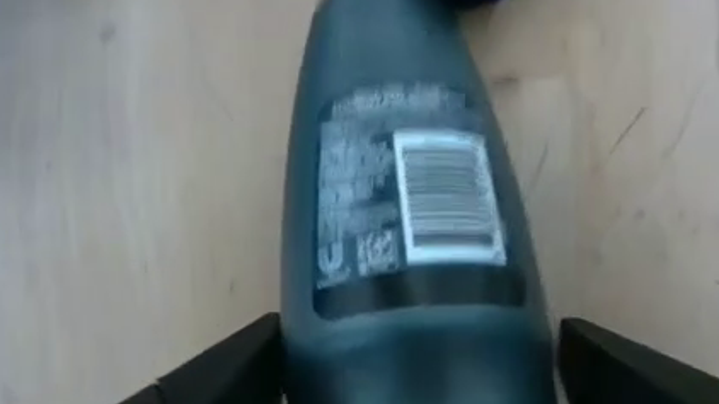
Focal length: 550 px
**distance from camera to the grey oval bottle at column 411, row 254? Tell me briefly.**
Maybe 7.3 centimeters.

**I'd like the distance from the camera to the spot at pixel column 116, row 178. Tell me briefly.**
11.0 centimeters or so.

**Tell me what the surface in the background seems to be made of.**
Light-coloured wood

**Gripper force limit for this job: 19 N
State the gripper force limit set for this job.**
19 N

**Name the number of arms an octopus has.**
Eight

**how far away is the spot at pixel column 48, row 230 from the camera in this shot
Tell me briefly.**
The camera is 10.9 centimeters from the spot at pixel column 48, row 230.

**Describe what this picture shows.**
A dark blue-grey bottle with a label on its back sits between two black gripper fingers, with a pale wooden surface behind it.

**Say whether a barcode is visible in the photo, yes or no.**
Yes, it is

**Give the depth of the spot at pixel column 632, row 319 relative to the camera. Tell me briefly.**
The depth is 10.4 centimeters.

